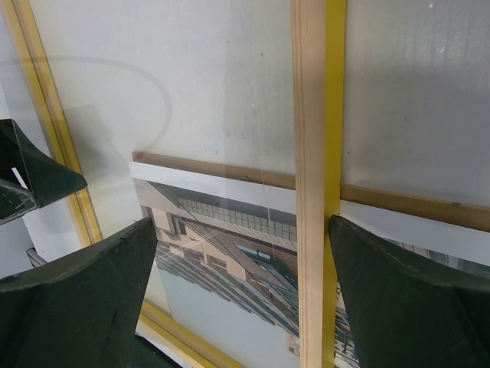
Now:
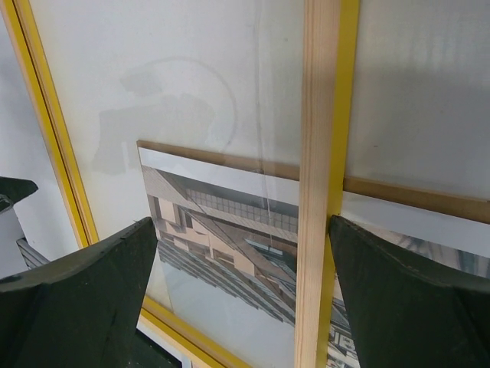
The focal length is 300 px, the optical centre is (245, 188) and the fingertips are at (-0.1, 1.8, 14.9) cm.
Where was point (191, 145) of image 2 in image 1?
[182, 155]
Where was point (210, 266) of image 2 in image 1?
[205, 271]
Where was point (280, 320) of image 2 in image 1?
[272, 323]
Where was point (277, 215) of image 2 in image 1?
[266, 221]
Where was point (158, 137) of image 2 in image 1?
[152, 148]
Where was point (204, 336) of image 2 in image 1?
[202, 341]
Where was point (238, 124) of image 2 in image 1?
[230, 134]
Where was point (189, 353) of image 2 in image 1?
[190, 359]
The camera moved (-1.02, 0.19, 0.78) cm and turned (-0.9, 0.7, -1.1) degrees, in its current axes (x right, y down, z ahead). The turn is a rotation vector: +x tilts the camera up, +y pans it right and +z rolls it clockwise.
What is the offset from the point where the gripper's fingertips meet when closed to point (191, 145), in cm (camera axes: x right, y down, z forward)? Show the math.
Match in image 1: (182, 155)
Lens distortion: small
Corrected for the turn = (182, 155) rotated by (0.9, -0.7, 1.1) degrees = (179, 149)
Parallax in x = 179 - 191 = -12 px
Pixels from centre = 179 - 245 = -66 px
Depth = (focal length × move right - pixels from centre × move ahead) / parallax = (300 × (-1.02) - (-66) × 0.78) / (-12) = (-306 - (-51.48)) / (-12) = -254.52 / (-12) = 21.2 cm
Right of the camera = (x - centre x) × depth / focal length = (191 - 245) × 21.2 / 300 = -3.8 cm
Down from the camera = (y - centre y) × depth / focal length = (145 - 188) × 21.2 / 300 = -3.0 cm
Offset = (right, down, depth) - fingertips = (-3.8, -3.0, 21.2) - (-0.1, 1.8, 14.9) = (-3.7, -4.8, 6.3) cm
Would closing now pinch that exact spot? no
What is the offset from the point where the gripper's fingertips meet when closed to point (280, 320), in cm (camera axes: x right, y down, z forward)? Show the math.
Match in image 1: (272, 323)
Lens distortion: small
Corrected for the turn = (272, 323) rotated by (0.9, -0.7, 1.1) degrees = (266, 318)
Parallax in x = 266 - 280 = -14 px
Pixels from centre = 266 - 245 = 21 px
Depth = (focal length × move right - pixels from centre × move ahead) / parallax = (300 × (-1.02) - 21 × 0.78) / (-14) = (-306 - 16.38) / (-14) = -322.38 / (-14) = 23.0 cm
Right of the camera = (x - centre x) × depth / focal length = (280 - 245) × 23.0 / 300 = 2.7 cm
Down from the camera = (y - centre y) × depth / focal length = (320 - 188) × 23.0 / 300 = 10.1 cm
Offset = (right, down, depth) - fingertips = (2.7, 10.1, 23.0) - (-0.1, 1.8, 14.9) = (2.8, 8.3, 8.1) cm
Would closing now pinch that exact spot? no
